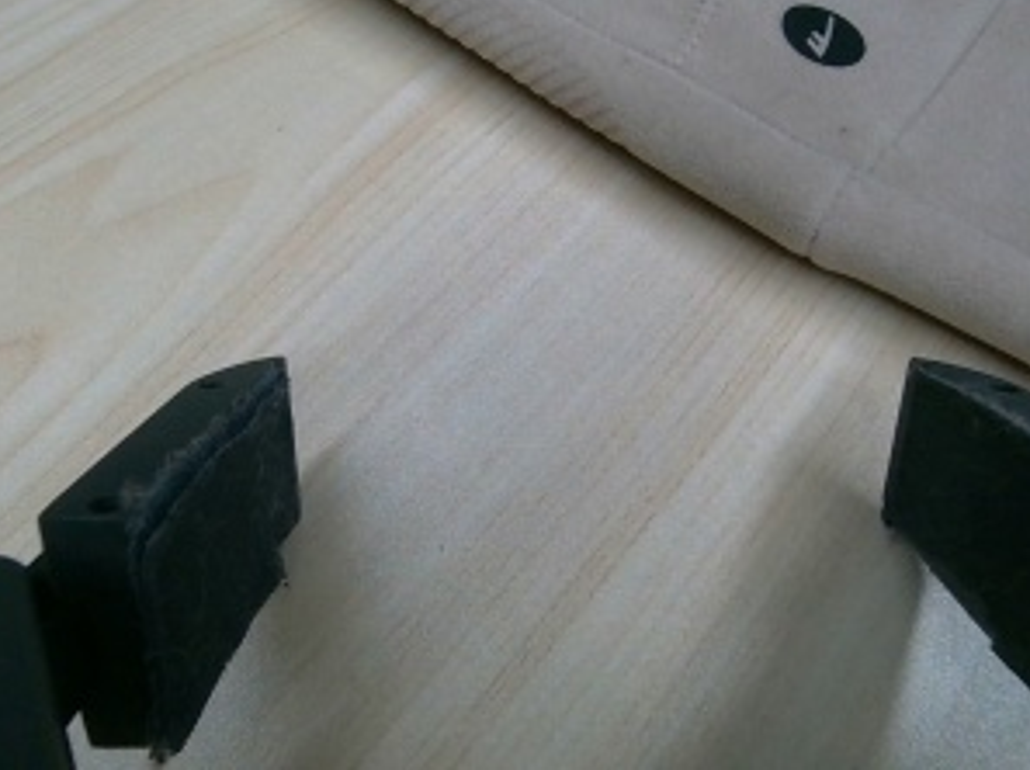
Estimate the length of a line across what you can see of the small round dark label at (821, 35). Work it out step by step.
Physical size ≈ 1.5 cm
Edges: (784, 17), (862, 56)
Apparent size = √((862 - 784)² + (56 - 17)²) = 87 px
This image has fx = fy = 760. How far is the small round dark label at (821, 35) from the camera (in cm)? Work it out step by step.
Depth = focal length · physical size / apparent size = 760 · 1.5 / 87 = 13.1 cm
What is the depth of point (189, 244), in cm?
12.5
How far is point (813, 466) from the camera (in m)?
0.108
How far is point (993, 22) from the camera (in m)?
0.135
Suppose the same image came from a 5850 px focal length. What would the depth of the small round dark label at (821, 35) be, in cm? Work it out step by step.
Depth = focal length · physical size / apparent size = 5850 · 1.5 / 87 = 100.9 cm
